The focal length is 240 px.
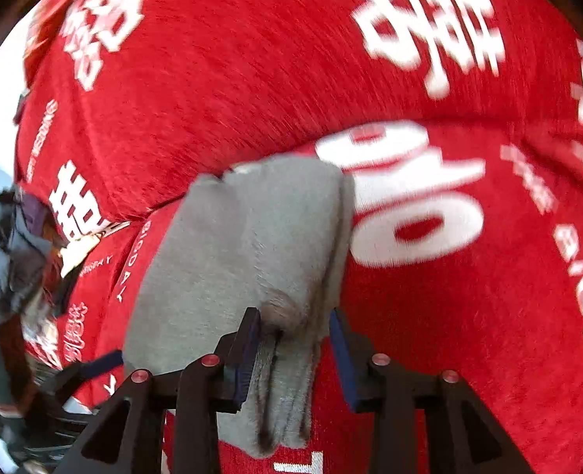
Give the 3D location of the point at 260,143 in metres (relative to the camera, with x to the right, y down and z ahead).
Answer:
(-0.042, -0.126, 0.306)

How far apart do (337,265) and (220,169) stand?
0.261m

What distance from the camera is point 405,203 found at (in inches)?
7.66

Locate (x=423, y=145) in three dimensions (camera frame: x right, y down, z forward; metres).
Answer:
(0.147, -0.105, 0.229)

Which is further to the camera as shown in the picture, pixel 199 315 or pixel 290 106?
pixel 290 106

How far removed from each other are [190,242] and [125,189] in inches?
11.12

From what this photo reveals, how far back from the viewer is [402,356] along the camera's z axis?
0.128m

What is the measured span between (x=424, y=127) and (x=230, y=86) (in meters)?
0.238

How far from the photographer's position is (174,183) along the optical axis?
0.374 m

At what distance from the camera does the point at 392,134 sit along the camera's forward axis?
251mm

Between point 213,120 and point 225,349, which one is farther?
point 213,120

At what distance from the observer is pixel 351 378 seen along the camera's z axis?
0.069 meters

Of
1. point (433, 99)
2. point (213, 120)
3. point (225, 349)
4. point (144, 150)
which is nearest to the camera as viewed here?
point (225, 349)

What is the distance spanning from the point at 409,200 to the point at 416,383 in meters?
0.166

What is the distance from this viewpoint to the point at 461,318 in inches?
4.82

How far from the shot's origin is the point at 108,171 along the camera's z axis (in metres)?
0.369

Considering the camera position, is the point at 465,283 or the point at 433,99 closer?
the point at 465,283

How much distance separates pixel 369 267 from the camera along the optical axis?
0.175m

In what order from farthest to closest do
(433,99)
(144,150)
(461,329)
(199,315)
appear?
(144,150) → (433,99) → (199,315) → (461,329)

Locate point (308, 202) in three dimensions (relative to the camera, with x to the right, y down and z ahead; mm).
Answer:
(15, -30, 209)

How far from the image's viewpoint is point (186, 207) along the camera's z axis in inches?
11.76

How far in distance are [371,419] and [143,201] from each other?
1.653ft

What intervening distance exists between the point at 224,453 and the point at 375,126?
0.370m
